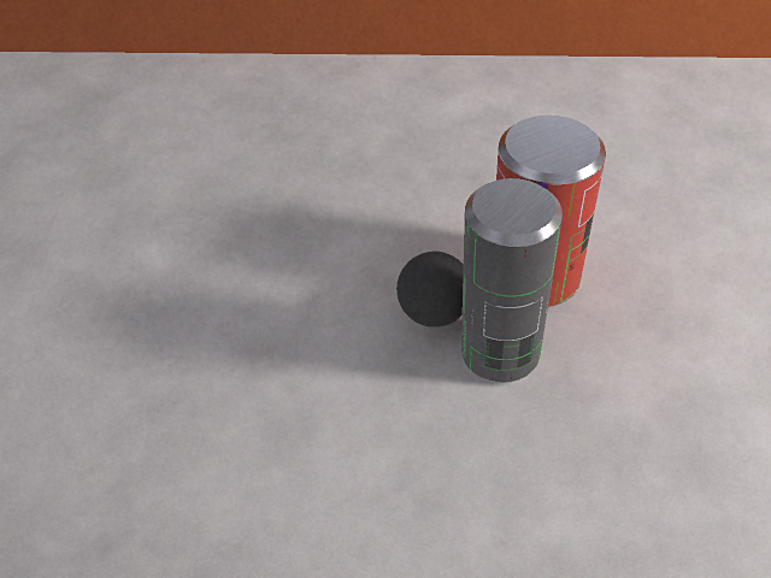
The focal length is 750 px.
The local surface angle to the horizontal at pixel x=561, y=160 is 0 degrees.
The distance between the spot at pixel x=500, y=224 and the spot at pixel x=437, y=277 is 10 cm.
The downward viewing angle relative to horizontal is 48 degrees.
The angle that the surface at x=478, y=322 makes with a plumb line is 0 degrees.
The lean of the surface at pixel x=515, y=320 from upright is 0 degrees.
